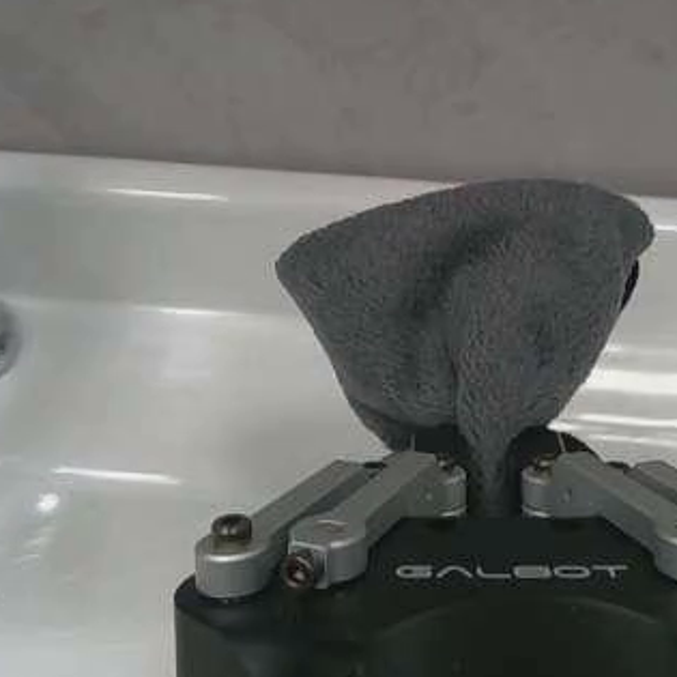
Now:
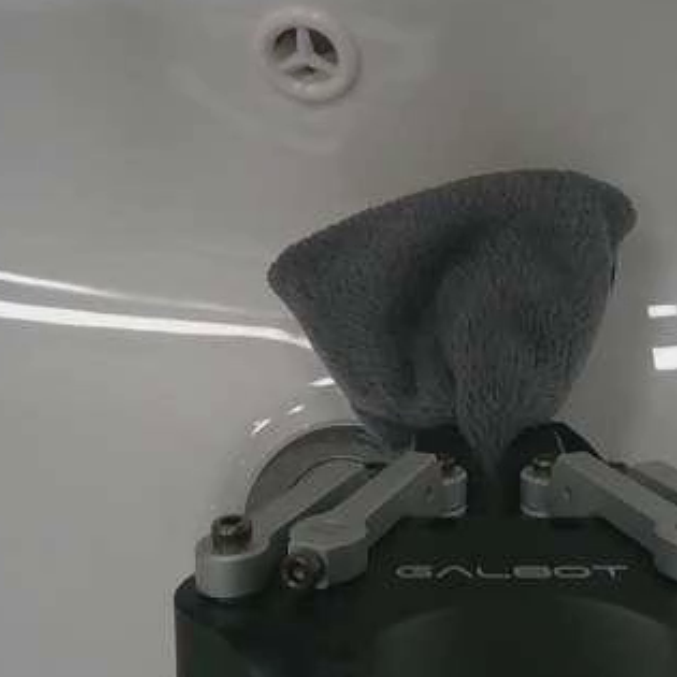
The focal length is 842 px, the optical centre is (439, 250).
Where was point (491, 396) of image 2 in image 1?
moved
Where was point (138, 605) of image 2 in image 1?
out of view
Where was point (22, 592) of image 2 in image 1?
out of view
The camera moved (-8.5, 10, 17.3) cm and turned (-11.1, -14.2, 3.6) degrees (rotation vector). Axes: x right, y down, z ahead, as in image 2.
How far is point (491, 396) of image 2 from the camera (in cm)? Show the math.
Match in image 1: it moved, so can't triangulate
Estimated depth ≈ 17.1 cm
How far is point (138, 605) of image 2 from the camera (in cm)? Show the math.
Match in image 1: out of view, so can't triangulate
Estimated depth ≈ 25.2 cm
